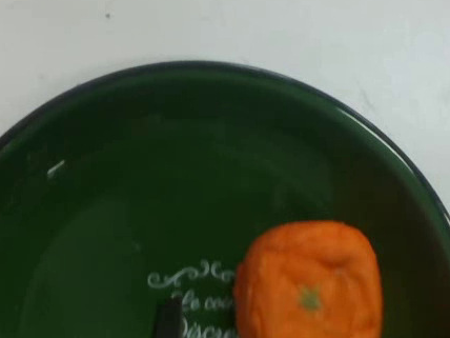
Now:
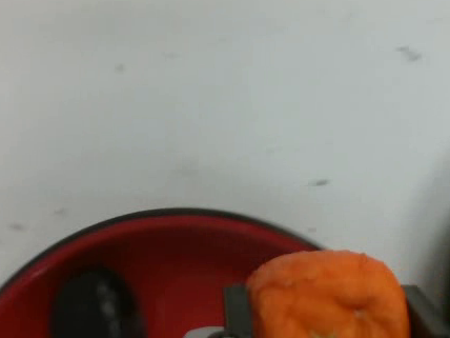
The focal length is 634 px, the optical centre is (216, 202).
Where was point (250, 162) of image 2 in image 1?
out of view
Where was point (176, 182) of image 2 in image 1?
out of view
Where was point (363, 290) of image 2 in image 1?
moved
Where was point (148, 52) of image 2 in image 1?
out of view
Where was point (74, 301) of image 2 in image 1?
out of view
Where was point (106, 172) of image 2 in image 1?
out of view
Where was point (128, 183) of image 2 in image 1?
out of view
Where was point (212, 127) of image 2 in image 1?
out of view
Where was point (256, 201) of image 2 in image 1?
out of view
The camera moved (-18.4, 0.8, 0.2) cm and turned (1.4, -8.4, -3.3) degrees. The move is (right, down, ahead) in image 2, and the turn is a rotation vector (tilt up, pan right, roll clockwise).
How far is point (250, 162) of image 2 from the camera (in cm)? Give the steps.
Match in image 1: out of view, so can't triangulate
Depth by eye ~ 32.6 cm
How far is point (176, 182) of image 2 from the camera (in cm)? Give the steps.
Match in image 1: out of view, so can't triangulate
Depth by eye ~ 33.2 cm
